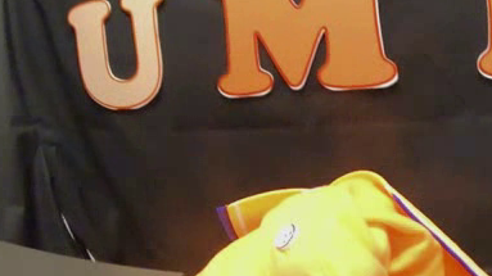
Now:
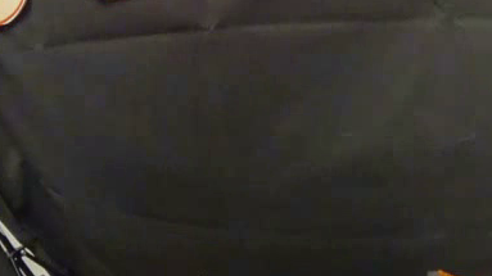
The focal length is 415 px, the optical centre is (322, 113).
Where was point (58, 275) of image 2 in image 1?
out of view
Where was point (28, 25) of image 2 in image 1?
[157, 112]
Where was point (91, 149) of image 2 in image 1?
[204, 211]
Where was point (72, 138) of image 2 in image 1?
[187, 201]
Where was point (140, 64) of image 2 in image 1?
[255, 148]
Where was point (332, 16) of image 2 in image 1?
[397, 117]
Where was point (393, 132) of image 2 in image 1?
[439, 196]
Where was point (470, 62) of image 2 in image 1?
[491, 145]
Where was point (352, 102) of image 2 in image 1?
[411, 176]
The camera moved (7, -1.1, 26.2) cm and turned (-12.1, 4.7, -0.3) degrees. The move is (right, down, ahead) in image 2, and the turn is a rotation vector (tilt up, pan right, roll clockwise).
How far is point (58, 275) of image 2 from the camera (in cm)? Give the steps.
Match in image 1: out of view, so can't triangulate
Estimated depth: about 93.7 cm
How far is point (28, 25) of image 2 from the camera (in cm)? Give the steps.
Match in image 1: (157, 112)
Lens distortion: too large to triangulate
Estimated depth: about 59.2 cm
